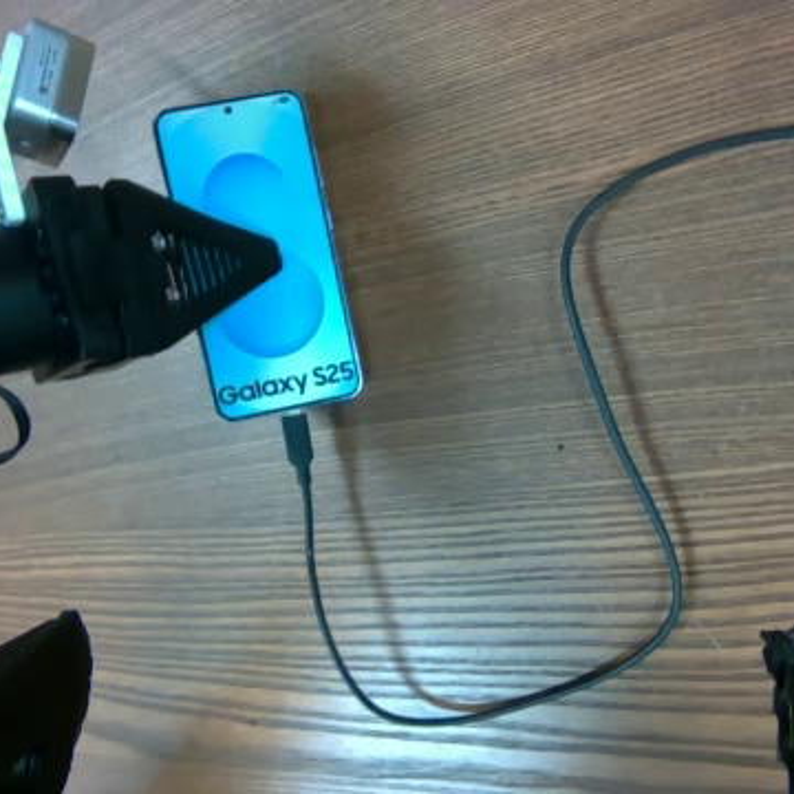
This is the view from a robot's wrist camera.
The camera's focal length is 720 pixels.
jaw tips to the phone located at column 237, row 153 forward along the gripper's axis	10.3 in
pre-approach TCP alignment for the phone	3.5 in to the left, 1.5 in up
